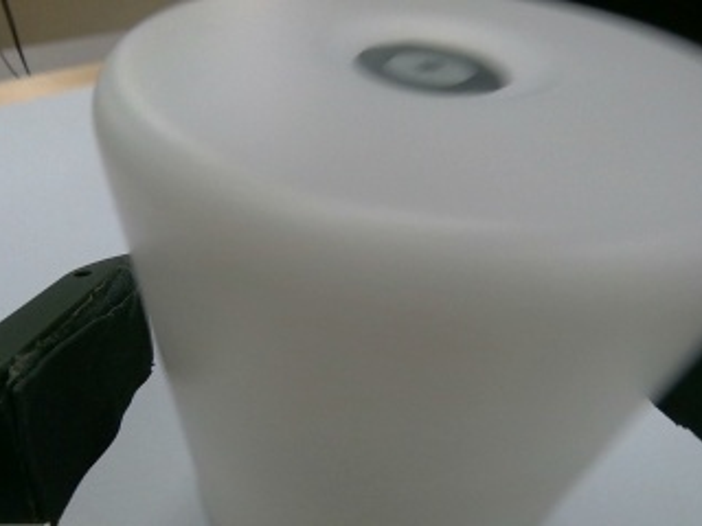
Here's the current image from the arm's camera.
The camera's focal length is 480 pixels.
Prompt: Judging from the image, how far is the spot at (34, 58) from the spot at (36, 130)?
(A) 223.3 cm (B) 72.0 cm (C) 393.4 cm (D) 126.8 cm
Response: (D) 126.8 cm

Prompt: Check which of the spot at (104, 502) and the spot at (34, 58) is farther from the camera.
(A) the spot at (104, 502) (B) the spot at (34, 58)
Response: (B) the spot at (34, 58)

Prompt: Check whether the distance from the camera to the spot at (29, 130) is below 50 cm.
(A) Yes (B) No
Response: (A) Yes

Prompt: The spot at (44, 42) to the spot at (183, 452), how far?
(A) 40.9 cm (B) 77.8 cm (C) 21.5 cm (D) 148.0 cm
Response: (D) 148.0 cm

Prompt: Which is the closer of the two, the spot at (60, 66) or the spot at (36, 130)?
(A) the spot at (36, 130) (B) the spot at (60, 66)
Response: (A) the spot at (36, 130)

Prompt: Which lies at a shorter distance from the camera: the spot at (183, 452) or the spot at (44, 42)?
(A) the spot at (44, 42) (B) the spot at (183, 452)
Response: (B) the spot at (183, 452)

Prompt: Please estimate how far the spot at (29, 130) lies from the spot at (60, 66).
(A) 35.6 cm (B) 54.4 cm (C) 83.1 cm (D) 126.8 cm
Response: (D) 126.8 cm

